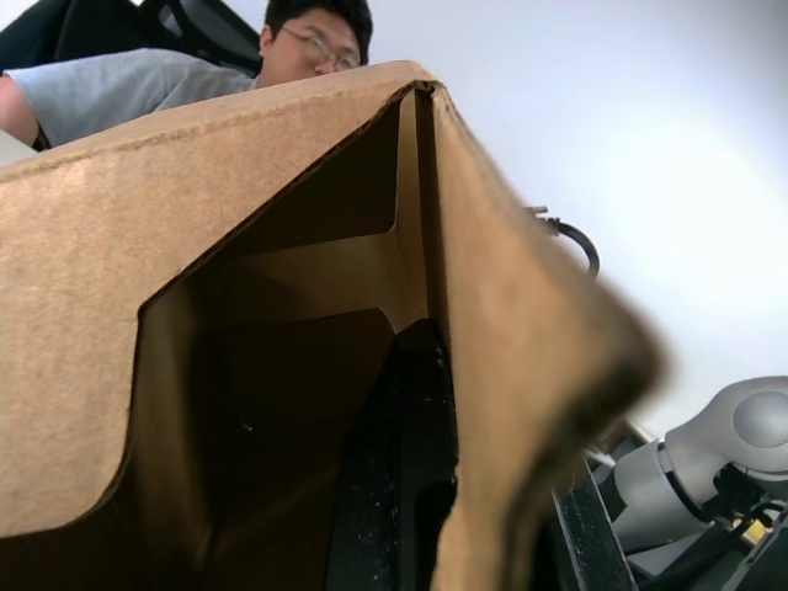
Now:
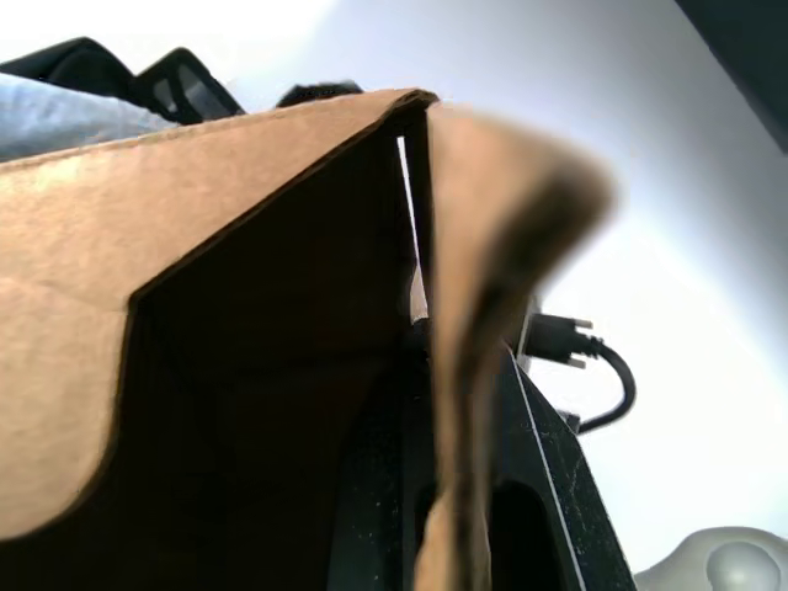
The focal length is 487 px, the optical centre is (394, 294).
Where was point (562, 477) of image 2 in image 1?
on the gripper
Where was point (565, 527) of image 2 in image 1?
on the gripper
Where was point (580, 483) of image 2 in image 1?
on the gripper
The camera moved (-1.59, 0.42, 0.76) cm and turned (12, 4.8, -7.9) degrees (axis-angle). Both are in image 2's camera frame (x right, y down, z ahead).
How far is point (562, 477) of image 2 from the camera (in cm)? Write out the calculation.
Same point in image 1: it moves with the camera, so can't triangulate
Estimated depth ≈ 6.2 cm
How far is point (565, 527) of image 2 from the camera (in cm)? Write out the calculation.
Same point in image 1: it moves with the camera, so can't triangulate
Estimated depth ≈ 5.8 cm
